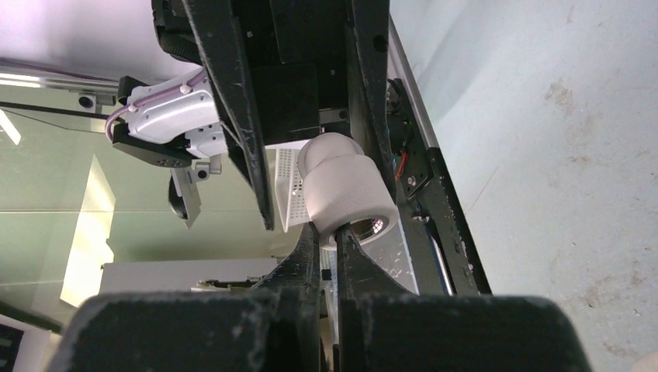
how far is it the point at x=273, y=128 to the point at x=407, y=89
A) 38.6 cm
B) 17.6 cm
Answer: A) 38.6 cm
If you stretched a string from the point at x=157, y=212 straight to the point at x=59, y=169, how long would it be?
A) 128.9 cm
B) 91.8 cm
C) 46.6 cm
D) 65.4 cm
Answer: C) 46.6 cm
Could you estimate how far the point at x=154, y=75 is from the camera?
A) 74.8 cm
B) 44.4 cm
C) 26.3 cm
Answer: A) 74.8 cm
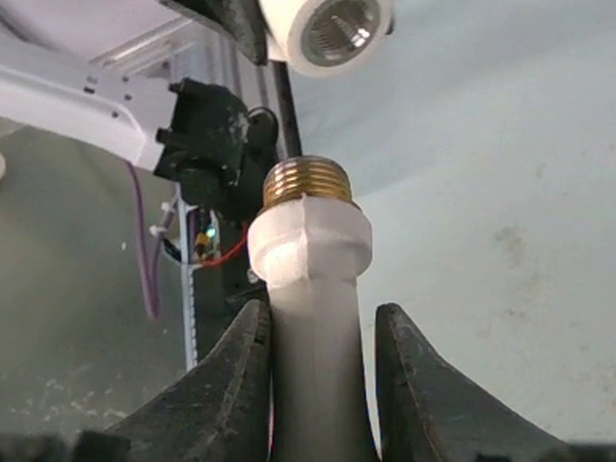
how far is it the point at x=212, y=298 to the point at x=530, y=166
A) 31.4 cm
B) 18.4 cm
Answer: A) 31.4 cm
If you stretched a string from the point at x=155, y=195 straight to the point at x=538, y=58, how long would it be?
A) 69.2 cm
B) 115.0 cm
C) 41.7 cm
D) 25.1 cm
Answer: C) 41.7 cm
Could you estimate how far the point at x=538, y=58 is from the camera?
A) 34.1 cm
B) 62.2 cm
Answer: B) 62.2 cm
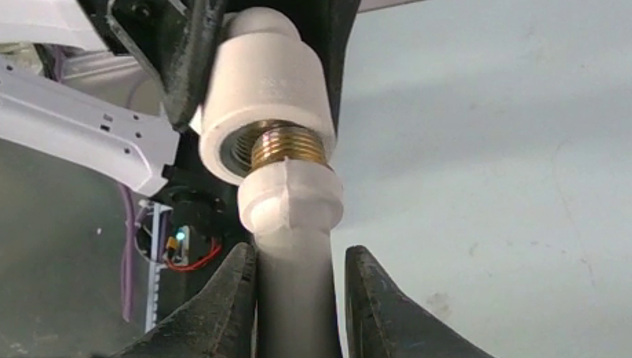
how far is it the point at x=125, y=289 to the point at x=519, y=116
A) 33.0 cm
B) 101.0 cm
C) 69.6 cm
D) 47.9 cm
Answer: D) 47.9 cm
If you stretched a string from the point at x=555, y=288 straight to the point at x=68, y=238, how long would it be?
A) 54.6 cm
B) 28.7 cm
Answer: A) 54.6 cm
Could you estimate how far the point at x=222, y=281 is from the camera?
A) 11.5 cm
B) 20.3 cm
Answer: A) 11.5 cm
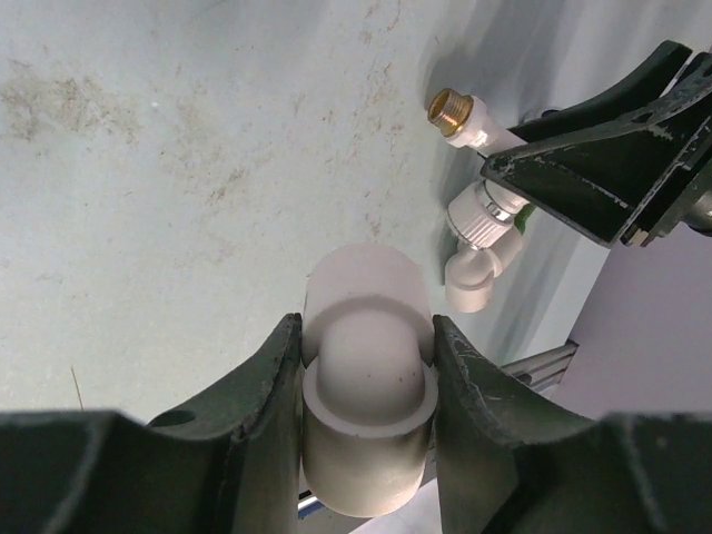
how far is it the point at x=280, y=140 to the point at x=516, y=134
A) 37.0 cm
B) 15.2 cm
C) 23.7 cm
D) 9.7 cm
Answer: B) 15.2 cm
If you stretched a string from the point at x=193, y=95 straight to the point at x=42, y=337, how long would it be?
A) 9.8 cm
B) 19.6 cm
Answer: A) 9.8 cm
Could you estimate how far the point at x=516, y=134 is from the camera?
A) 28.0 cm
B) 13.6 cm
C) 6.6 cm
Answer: A) 28.0 cm
